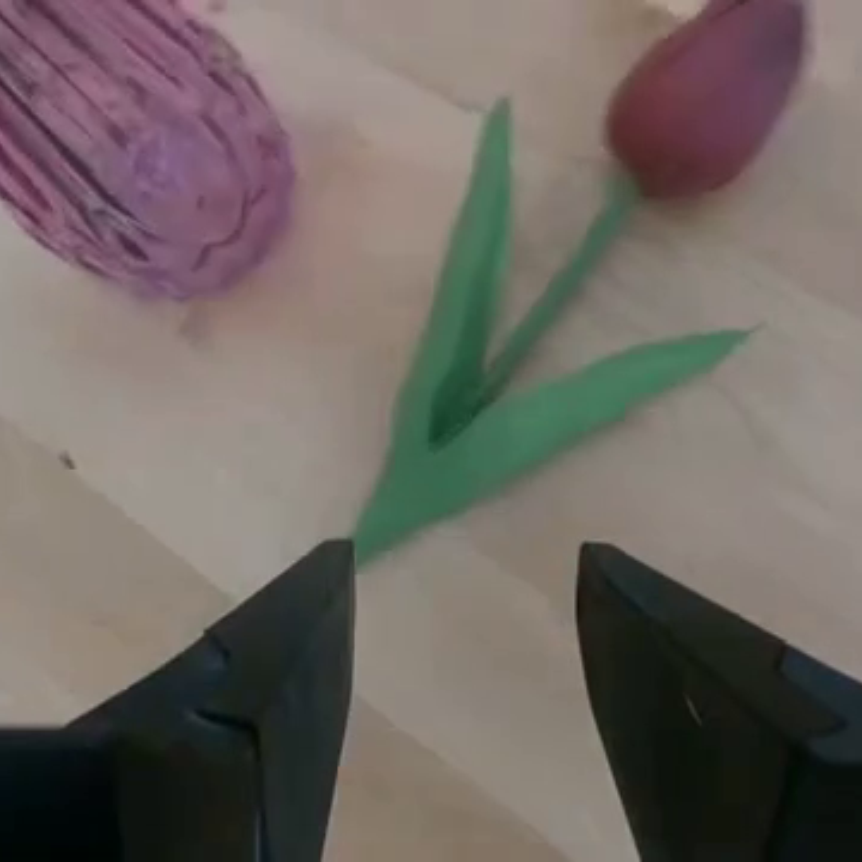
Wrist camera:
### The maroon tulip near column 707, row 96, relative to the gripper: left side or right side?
right

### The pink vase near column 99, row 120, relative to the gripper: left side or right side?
left

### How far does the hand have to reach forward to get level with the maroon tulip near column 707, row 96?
7.8 cm

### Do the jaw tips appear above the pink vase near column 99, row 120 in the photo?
no

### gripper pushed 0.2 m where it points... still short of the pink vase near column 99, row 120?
no

